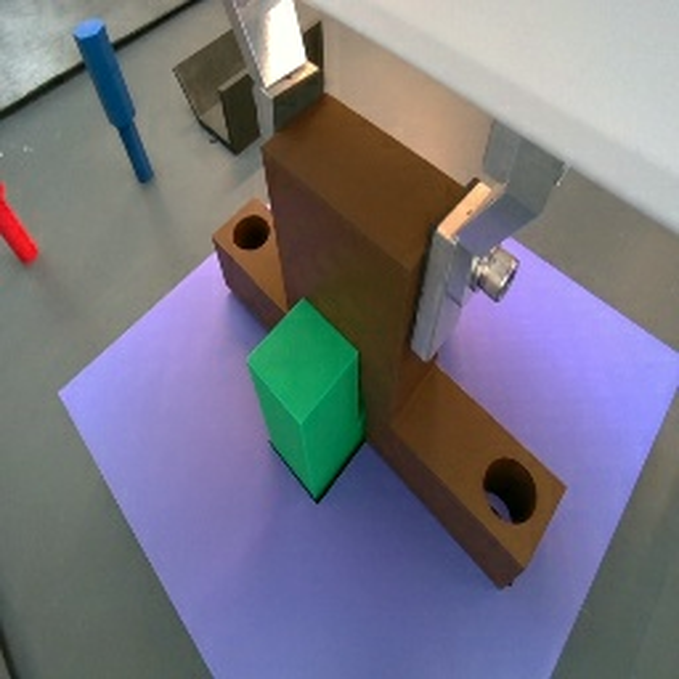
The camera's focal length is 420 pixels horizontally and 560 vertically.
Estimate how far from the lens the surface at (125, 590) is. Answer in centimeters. 22.4 cm
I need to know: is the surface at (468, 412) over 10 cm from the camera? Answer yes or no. Yes
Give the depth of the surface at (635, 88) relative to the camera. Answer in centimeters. 5.3 cm
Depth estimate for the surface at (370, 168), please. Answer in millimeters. 133 mm
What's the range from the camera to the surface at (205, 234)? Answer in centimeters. 34.2 cm
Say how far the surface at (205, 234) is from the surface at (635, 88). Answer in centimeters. 32.5 cm
